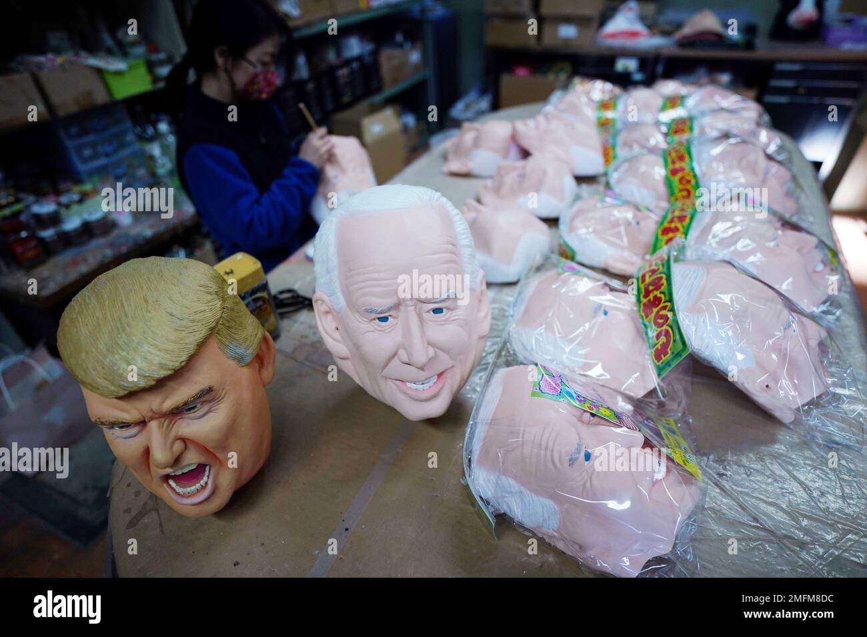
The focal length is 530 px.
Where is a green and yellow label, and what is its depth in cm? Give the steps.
Location: (659, 314)
Edge pixels: (651, 256), (667, 372)
Size in pixels = sqrt((667 - 651)^2 + (372 - 256)^2) = 117 px
Real size ≈ 17.3 cm
Depth = focal length * real size / size in pixels = 530 * 17.3 / 117 = 78.4 cm
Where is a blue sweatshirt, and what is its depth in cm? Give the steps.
Location: (246, 176)
Edge pixels: (196, 85), (288, 255)
Size in pixels = sqrt((288 - 196)^2 + (255 - 85)^2) = 193 px
Real size ≈ 37.6 cm
Depth = focal length * real size / size in pixels = 530 * 37.6 / 193 = 103.3 cm
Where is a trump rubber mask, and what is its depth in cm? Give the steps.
Location: (174, 379)
Edge pixels: (122, 264), (229, 498)
Size in pixels = sqrt((229 - 122)^2 + (498 - 264)^2) = 257 px
Real size ≈ 29.3 cm
Depth = focal length * real size / size in pixels = 530 * 29.3 / 257 = 60.4 cm
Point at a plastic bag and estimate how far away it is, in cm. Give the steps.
Location: (583, 469)
Edge pixels: (476, 403), (687, 536)
Size in pixels = sqrt((687 - 476)^2 + (536 - 403)^2) = 249 px
Real size ≈ 30.6 cm
Depth = focal length * real size / size in pixels = 530 * 30.6 / 249 = 65.1 cm
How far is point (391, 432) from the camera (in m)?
0.810
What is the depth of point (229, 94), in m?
1.002
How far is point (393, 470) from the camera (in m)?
0.759
